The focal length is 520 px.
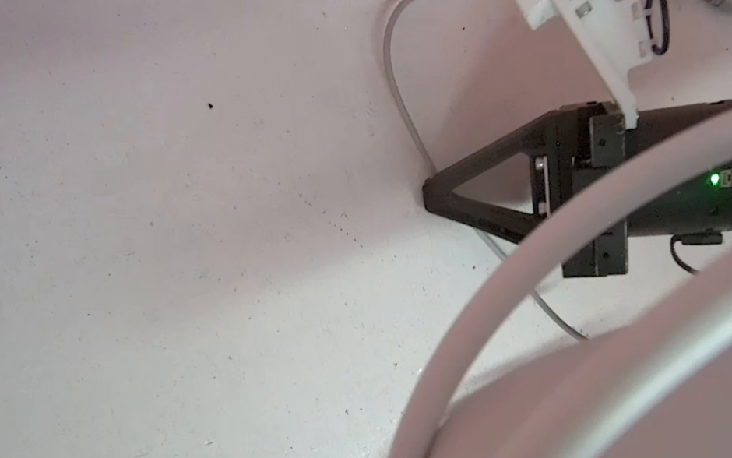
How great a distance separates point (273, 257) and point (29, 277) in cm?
11.0

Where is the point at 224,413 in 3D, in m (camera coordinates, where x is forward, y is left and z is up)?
(0.265, 0.071, -0.089)

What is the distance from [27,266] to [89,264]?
0.025 meters

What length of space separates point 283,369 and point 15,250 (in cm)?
13.3

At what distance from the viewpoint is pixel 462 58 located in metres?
0.313

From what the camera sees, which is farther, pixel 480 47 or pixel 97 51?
pixel 480 47

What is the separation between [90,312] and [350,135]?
0.153m

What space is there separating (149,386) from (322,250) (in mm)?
105

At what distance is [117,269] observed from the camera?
0.841ft

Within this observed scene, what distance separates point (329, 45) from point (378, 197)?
81 mm

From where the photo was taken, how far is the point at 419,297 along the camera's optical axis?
29.7 centimetres

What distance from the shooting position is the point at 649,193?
8.0 centimetres

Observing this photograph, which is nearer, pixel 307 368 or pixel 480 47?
pixel 307 368

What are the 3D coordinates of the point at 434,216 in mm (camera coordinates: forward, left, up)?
(302, -41, 6)

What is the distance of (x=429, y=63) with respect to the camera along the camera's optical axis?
0.307m

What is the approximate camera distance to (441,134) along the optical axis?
306 mm

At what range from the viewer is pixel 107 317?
0.254 m

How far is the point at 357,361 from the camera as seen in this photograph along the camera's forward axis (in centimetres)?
28.5

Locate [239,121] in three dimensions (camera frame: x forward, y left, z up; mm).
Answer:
(276, 64, 51)

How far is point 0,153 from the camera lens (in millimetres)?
247
